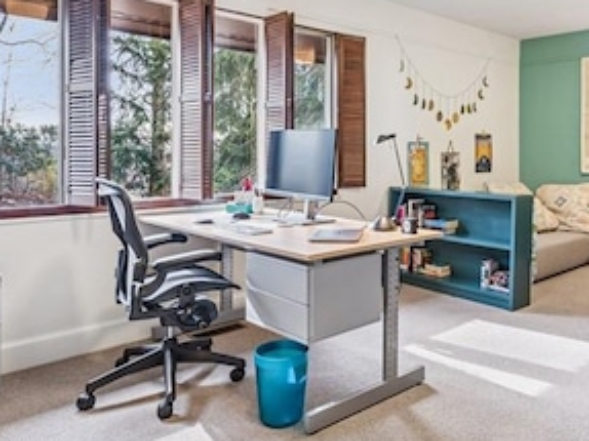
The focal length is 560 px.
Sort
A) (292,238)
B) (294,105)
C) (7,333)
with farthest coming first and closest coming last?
(294,105) → (7,333) → (292,238)

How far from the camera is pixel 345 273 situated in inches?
98.3

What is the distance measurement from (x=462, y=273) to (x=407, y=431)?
247cm

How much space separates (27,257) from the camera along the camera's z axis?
328 centimetres

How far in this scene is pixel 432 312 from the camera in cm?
405

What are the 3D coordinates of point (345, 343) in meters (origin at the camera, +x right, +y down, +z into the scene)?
(0.34, 0.72, 3.45)

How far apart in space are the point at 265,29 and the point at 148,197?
146 cm

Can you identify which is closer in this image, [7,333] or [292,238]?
[292,238]

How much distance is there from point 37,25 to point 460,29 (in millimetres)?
3919

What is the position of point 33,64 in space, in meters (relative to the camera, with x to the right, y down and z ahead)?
(-1.46, -0.92, 3.34)

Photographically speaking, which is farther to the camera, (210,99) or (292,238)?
(210,99)

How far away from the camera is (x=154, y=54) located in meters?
3.70

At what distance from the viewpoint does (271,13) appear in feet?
13.3

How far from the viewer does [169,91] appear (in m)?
3.74

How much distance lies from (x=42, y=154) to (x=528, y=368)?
299cm

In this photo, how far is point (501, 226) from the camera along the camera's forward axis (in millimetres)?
4220

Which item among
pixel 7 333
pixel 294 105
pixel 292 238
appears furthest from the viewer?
pixel 294 105

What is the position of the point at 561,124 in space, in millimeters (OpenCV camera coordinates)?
(2988, -1075, 5749)

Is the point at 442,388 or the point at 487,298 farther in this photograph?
the point at 487,298

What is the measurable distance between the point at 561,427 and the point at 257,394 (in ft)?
4.32

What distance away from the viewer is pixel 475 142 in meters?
5.71

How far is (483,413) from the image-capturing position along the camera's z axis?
2490 mm

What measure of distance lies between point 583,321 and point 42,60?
12.5 feet
